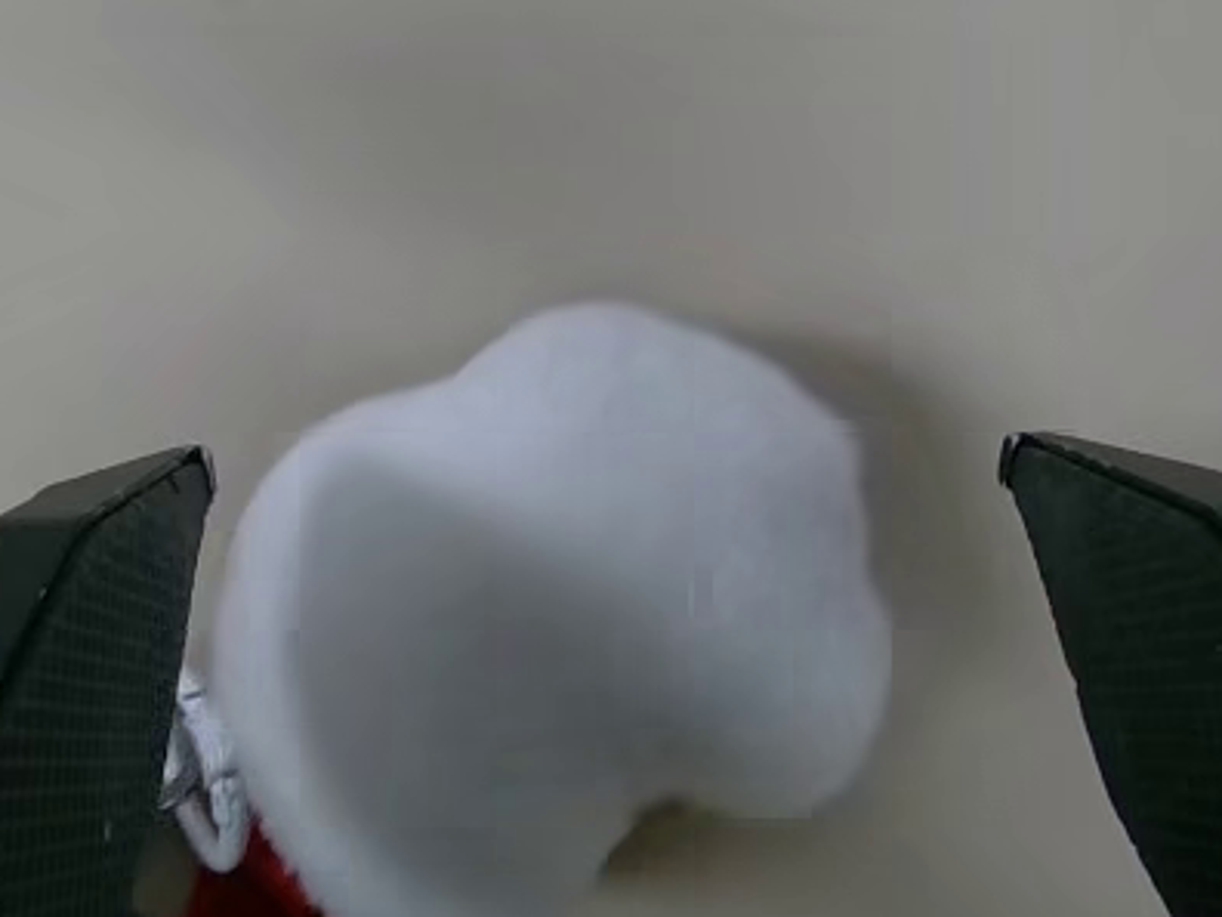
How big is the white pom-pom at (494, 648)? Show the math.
True span: about 6.3 cm
Edge pixels: (240, 770), (859, 475)
Span in pixels = sqrt((859 - 240)^2 + (770 - 475)^2) = 686 px
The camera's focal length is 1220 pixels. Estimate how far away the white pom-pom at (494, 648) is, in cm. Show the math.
Depth = focal length * true span / span in pixels = 1220 * 6.3 / 686 = 11.2 cm
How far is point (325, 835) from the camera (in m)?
0.102
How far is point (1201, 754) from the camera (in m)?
0.077
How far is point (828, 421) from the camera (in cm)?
11.6
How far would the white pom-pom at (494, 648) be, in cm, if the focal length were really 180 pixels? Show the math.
Depth = focal length * true span / span in pixels = 180 * 6.3 / 686 = 1.7 cm
